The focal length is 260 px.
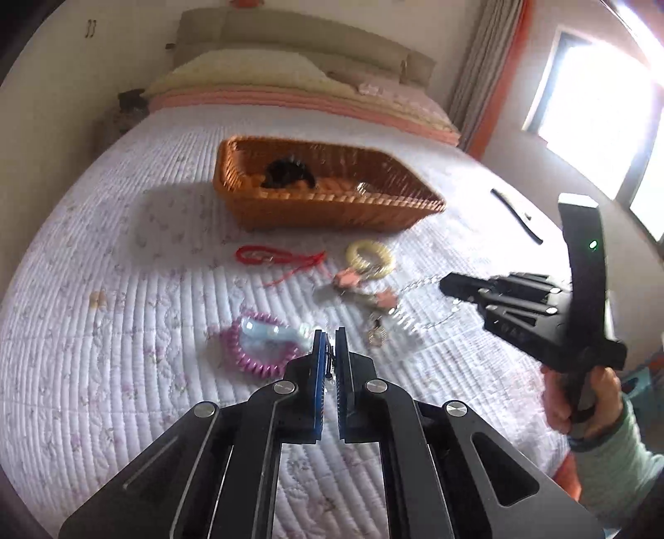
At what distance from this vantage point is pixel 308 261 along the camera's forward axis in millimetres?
258

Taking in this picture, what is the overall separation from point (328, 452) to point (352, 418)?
103 mm

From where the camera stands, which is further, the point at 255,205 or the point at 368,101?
the point at 368,101

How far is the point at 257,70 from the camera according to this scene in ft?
2.63

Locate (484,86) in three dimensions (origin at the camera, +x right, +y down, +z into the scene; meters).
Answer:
(1.259, -1.559, 1.396)

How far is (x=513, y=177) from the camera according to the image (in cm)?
153.0

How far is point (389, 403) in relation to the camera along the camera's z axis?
6.6 cm

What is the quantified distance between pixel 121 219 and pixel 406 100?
1435mm

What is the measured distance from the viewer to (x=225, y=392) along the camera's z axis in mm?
150

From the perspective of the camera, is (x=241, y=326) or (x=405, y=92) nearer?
(x=241, y=326)

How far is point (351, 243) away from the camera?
29.0 cm

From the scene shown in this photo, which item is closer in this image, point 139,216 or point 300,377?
point 300,377

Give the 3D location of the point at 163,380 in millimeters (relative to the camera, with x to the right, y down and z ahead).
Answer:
(-118, 74, 140)

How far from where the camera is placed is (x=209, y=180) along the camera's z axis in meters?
0.34

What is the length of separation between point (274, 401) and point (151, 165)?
1.542ft

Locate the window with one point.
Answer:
(598, 100)

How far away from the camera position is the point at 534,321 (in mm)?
133

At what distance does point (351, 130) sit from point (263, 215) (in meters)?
0.72
